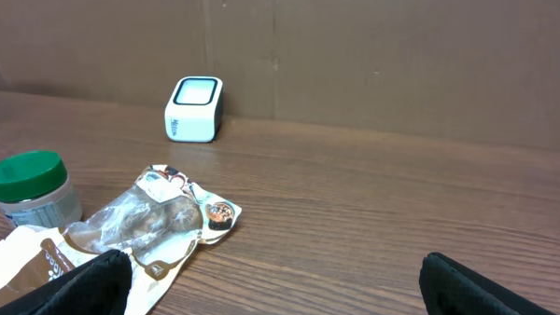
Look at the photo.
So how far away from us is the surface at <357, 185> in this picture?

0.439 meters

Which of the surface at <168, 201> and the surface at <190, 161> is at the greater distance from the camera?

the surface at <190, 161>

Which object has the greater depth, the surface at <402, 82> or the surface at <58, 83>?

the surface at <58, 83>

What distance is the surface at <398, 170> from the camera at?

0.480 meters

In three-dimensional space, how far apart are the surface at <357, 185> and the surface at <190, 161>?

0.266 meters

